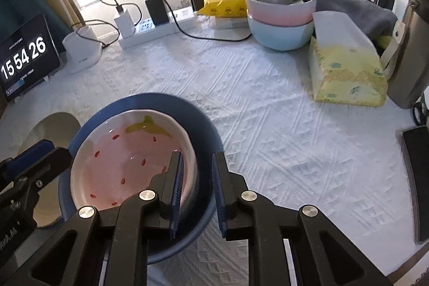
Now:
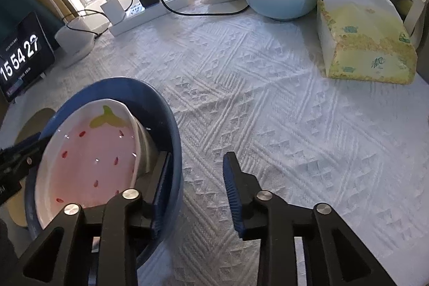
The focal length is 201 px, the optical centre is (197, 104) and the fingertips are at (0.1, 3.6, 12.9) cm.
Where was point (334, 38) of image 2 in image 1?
[322, 72]
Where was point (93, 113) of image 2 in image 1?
[131, 121]
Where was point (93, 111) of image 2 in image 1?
[131, 119]
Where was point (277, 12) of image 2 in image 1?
[277, 45]
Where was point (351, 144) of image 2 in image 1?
[331, 151]
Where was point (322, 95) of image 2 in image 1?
[310, 114]
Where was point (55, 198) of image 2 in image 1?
[89, 194]
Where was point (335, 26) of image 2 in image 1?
[324, 63]
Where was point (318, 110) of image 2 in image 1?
[307, 126]
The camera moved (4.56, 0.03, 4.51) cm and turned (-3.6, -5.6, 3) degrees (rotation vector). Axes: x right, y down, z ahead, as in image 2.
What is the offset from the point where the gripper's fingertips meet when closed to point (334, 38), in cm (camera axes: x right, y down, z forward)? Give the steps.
Same point in image 1: (322, 72)
Lens distortion: too large to triangulate
Depth ≈ 14.8 cm
Right of the camera ≈ 12.8 cm
Down from the camera ≈ -6.1 cm
Offset = (right, down, depth) − fingertips = (12.8, -6.1, 14.8) − (0.1, 3.6, 12.9) = (12.7, -9.7, 1.9) cm
Between the fingers? no
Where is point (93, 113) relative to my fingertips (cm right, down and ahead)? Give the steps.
Same point in image 1: (131, 121)
Lens distortion: too large to triangulate
Depth ≈ 15.6 cm
Right of the camera ≈ -8.9 cm
Down from the camera ≈ 0.8 cm
Offset = (right, down, depth) − fingertips = (-8.9, 0.8, 15.6) − (0.1, 3.6, 12.9) = (-9.0, -2.8, 2.7) cm
Between the fingers? no
